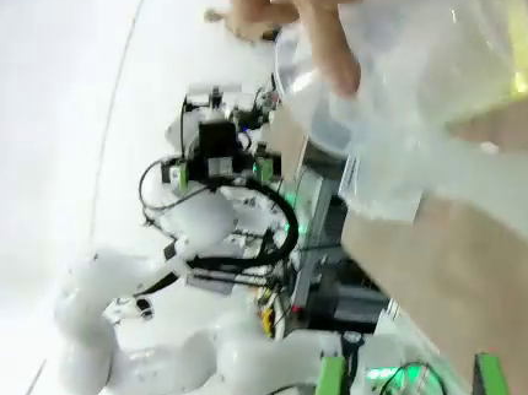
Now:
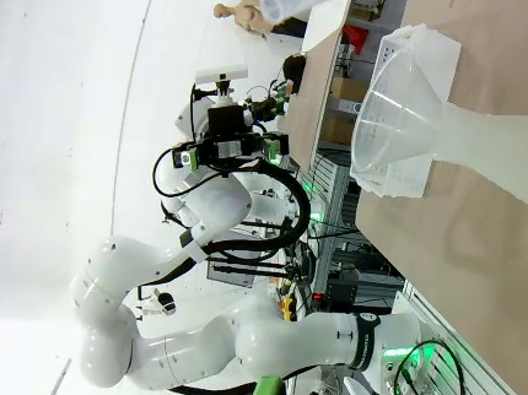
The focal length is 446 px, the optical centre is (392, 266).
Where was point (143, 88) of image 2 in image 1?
[129, 89]
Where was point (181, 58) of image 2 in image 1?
[168, 60]
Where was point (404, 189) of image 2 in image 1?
[395, 214]
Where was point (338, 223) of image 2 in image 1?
[321, 236]
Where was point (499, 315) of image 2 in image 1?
[492, 348]
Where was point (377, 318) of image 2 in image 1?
[361, 338]
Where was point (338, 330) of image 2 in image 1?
[322, 350]
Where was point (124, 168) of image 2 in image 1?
[106, 169]
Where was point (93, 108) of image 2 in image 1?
[79, 106]
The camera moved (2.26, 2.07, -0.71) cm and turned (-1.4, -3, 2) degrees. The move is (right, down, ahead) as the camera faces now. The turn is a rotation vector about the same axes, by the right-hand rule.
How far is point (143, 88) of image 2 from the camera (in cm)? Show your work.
In image 1: (129, 89)
Lens distortion: too large to triangulate
Depth ≈ 384.4 cm
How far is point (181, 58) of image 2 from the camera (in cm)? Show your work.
In image 1: (168, 60)
Lens distortion: too large to triangulate
Depth ≈ 387.7 cm
